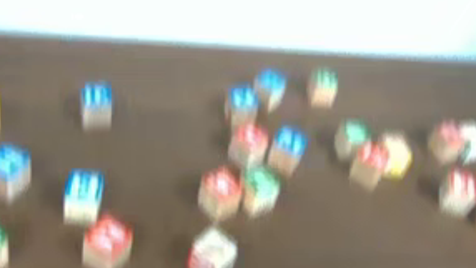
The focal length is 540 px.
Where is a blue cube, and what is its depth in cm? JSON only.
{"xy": [82, 195], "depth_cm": 47.8}
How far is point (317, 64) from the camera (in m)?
0.790
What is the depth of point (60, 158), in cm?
54.6
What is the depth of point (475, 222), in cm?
59.9
